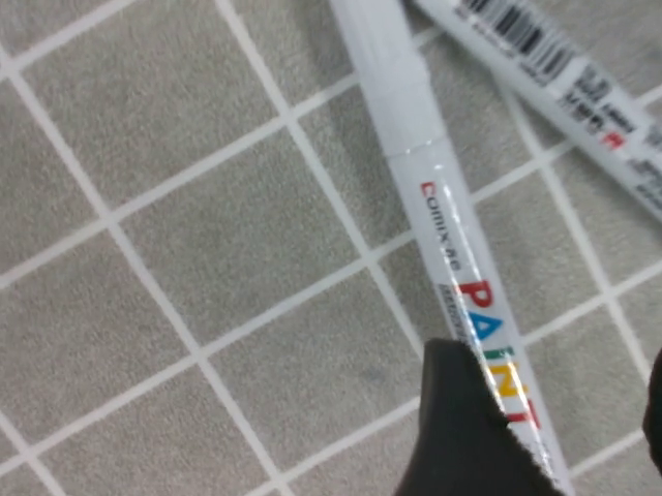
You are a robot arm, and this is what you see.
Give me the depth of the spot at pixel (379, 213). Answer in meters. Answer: 0.151m
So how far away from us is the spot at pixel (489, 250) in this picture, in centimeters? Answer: 15.5cm
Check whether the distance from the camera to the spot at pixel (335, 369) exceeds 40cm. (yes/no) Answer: No
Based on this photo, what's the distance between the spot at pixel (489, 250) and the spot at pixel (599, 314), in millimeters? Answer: 33mm
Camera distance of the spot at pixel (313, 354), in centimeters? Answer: 15.5cm
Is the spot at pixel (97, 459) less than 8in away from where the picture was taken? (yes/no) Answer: Yes
